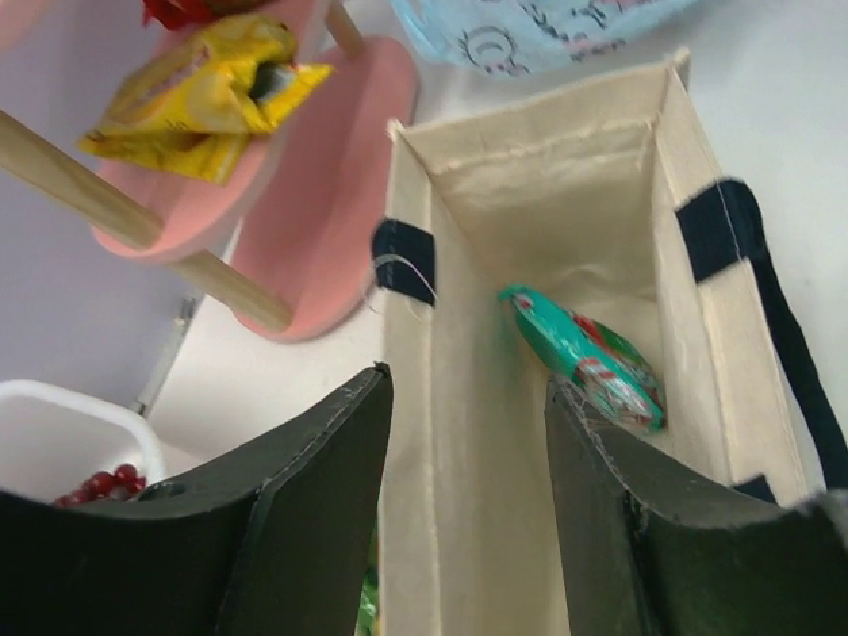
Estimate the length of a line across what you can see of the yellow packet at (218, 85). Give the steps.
True size ≈ 15.3 cm
Opposite edges: (142, 165), (279, 23)
Apparent size = √((279 - 142)² + (165 - 23)²) = 197 px
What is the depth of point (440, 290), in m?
0.28
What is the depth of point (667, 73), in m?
0.26
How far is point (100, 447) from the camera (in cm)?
55.6
